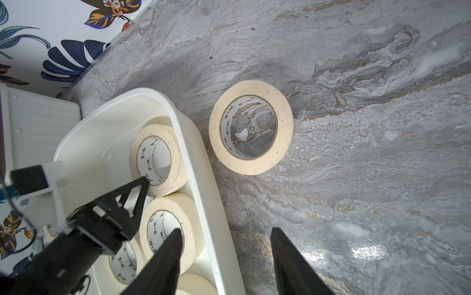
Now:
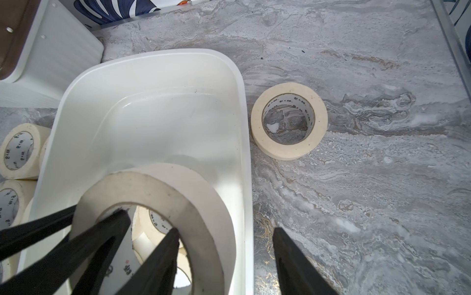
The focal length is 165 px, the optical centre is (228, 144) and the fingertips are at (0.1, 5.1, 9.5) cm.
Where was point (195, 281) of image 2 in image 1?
out of view
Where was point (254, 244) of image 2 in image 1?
[253, 267]
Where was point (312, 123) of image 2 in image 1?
[277, 122]
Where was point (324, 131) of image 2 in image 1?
[291, 130]
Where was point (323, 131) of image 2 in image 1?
[289, 131]
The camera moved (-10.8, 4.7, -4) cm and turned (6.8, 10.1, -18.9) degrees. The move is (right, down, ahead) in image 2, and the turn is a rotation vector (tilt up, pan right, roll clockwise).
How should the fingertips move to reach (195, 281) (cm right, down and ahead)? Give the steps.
Match in image 1: out of view, so can't triangulate
Estimated depth ≈ 9.2 cm
Right of the camera ≈ -1.8 cm
Down from the camera ≈ 7.1 cm
Offset = (right, down, depth) - fingertips = (-1.8, 7.1, 9.2) - (0.1, 5.1, 9.5) = (-1.9, 2.0, -0.3) cm
Would closing now pinch that exact spot? maybe
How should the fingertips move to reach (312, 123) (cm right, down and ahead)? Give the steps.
Match in image 1: (277, 122)
Lens distortion: small
Corrected for the turn = (277, 122) rotated by (-6.8, -10.1, 18.9) degrees = (248, 154)
Shift in x = 248 - 312 = -64 px
Pixels from centre = 248 - 228 = 20 px
Depth = (focal length × move right - pixels from centre × move ahead) / shift = (165 × (-10.8) - 20 × (-4)) / (-64) = (-1782 - (-80)) / (-64) = -1702 / (-64) = 26.6 cm
Right of the camera ≈ 13.6 cm
Down from the camera ≈ -3.2 cm
Offset = (right, down, depth) - fingertips = (13.6, -3.2, 26.6) - (0.1, 5.1, 9.5) = (13.5, -8.3, 17.1) cm
Would closing now pinch that exact spot? no
